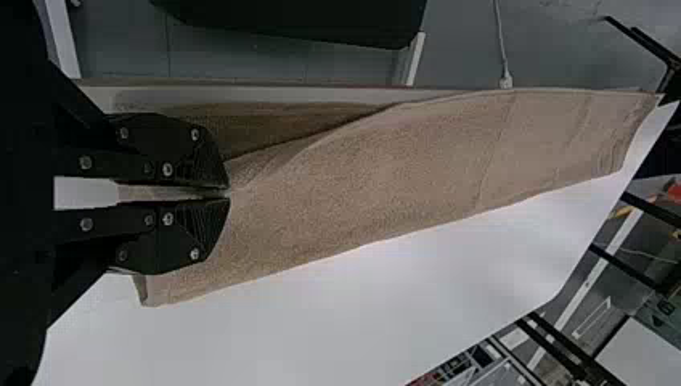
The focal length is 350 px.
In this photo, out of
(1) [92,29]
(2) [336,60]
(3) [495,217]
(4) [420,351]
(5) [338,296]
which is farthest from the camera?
(2) [336,60]

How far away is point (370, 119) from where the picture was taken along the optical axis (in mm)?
306

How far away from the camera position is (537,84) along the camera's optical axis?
1.820 meters

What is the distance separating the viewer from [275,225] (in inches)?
11.99

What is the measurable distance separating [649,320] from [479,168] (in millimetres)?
12938

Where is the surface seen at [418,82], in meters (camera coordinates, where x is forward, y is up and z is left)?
(1.373, 0.428, -0.286)

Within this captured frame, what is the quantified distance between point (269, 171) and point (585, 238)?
0.903 metres

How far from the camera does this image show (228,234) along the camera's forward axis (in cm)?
28.3

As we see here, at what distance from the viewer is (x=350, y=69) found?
1186mm

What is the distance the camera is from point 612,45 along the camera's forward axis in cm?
203.2

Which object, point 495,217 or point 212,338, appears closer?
point 212,338

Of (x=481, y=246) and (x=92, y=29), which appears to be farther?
(x=92, y=29)

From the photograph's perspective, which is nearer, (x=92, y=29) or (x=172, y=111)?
(x=172, y=111)

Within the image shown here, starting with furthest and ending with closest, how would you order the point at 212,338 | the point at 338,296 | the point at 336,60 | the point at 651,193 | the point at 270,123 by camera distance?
the point at 651,193 → the point at 336,60 → the point at 338,296 → the point at 212,338 → the point at 270,123

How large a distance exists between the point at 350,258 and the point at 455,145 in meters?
0.172

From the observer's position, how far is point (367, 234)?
0.368 m

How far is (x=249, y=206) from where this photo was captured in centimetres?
28.7

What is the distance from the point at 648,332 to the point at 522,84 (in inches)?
457.00

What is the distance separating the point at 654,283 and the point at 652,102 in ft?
4.955

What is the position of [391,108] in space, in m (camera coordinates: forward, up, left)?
(0.313, 0.074, -0.041)

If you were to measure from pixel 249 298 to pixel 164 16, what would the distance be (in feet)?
2.672

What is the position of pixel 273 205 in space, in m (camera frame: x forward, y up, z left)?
(0.297, -0.011, 0.061)

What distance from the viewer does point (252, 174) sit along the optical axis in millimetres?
256
